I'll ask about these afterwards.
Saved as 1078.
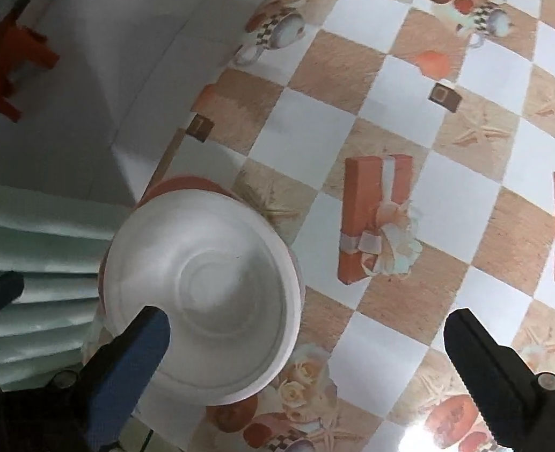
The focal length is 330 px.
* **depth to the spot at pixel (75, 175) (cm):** 100.8
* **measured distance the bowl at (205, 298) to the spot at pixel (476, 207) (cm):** 20.7
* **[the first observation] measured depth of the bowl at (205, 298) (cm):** 22.8
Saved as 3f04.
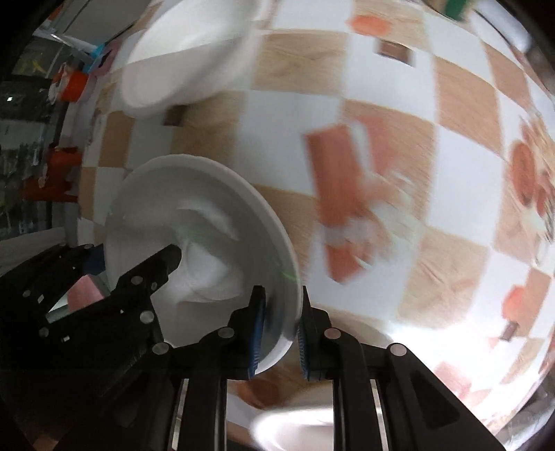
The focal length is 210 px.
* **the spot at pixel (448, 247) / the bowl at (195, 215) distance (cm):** 16.4
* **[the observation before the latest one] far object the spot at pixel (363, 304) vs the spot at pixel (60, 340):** spot at pixel (60, 340)
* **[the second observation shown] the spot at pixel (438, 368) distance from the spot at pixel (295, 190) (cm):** 17.9
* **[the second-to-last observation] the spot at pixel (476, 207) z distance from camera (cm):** 20.9
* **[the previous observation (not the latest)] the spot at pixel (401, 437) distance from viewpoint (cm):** 20.4
